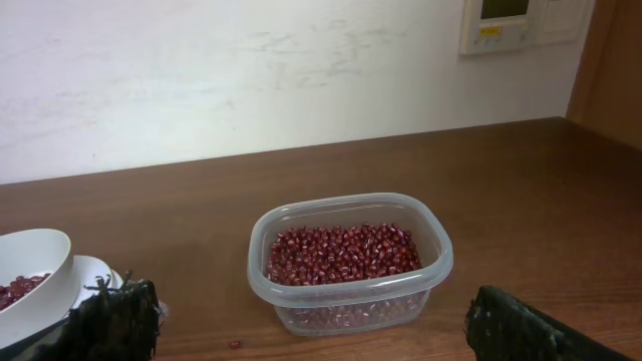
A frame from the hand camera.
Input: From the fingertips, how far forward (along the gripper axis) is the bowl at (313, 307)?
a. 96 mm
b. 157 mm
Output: a
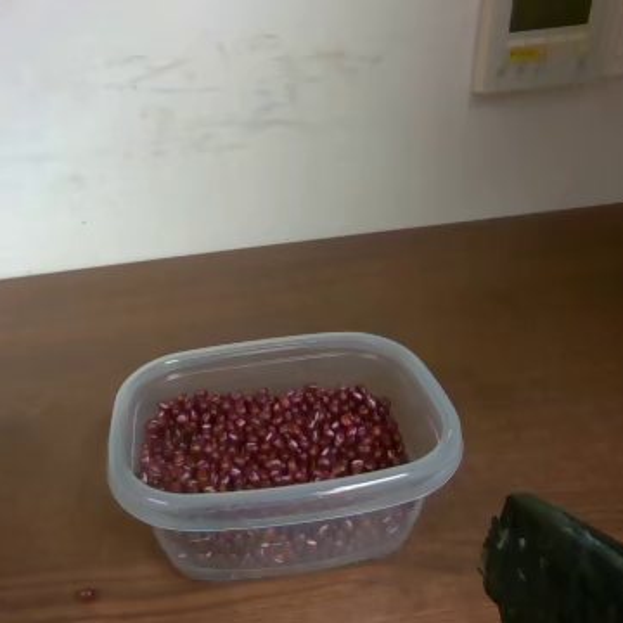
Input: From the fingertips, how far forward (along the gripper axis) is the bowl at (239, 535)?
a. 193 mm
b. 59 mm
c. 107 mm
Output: c
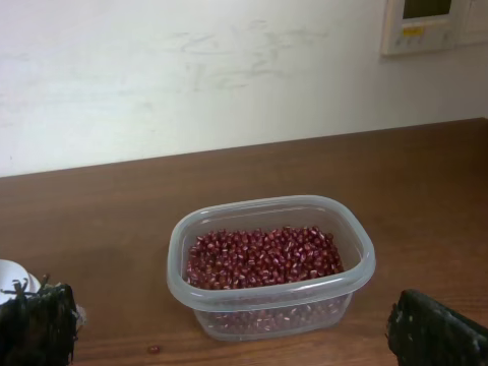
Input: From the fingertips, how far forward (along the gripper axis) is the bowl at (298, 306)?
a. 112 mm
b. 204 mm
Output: a
